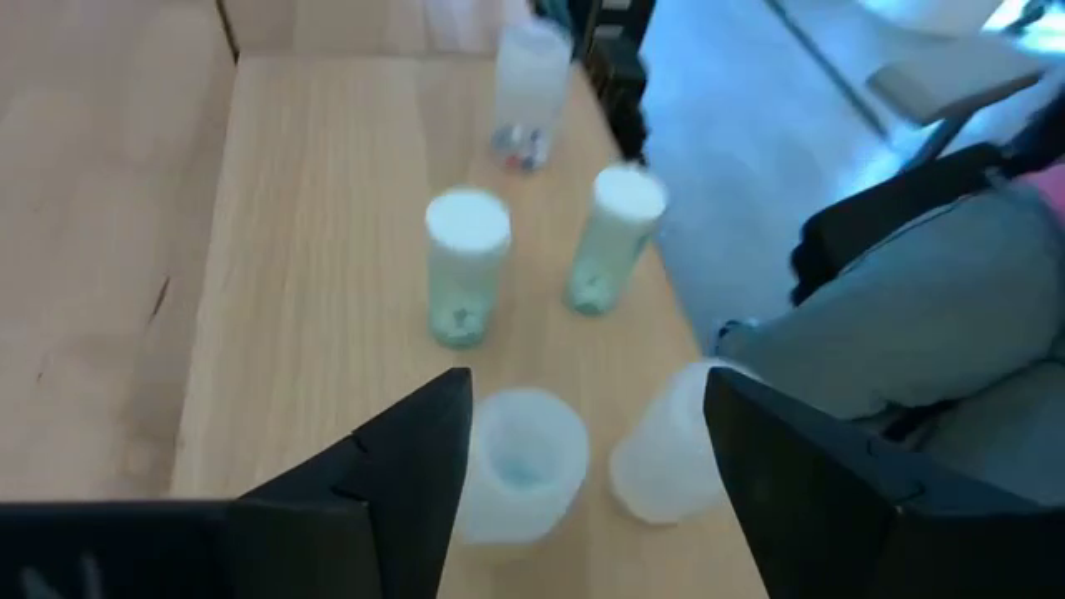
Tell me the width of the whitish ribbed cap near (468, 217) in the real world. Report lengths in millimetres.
25 millimetres.
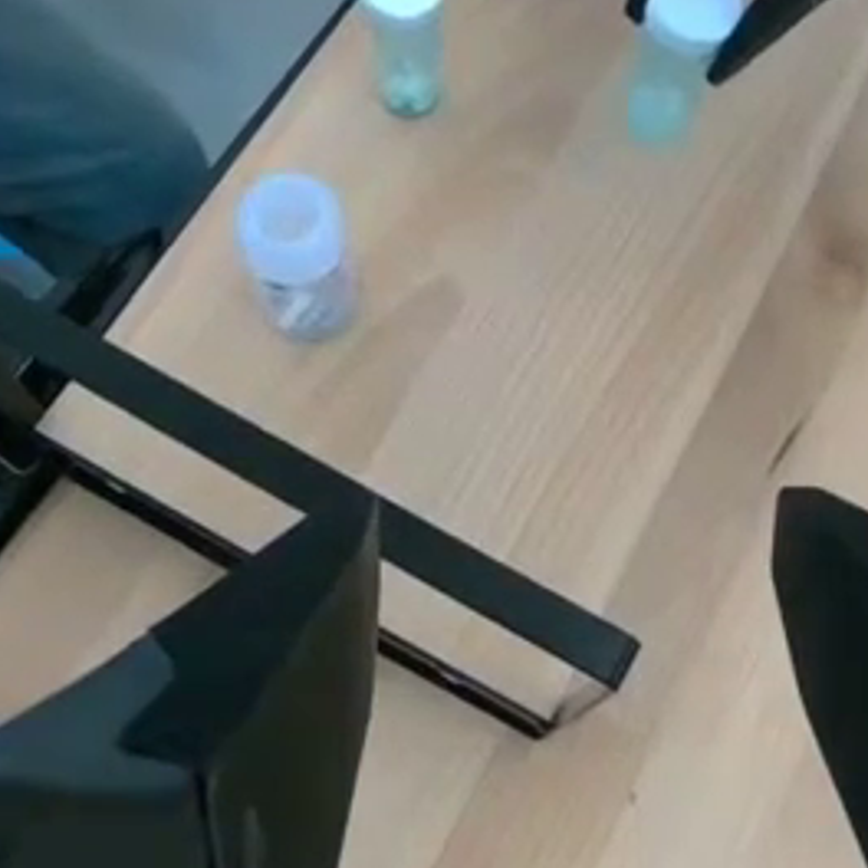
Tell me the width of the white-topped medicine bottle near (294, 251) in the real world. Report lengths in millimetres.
31 millimetres.
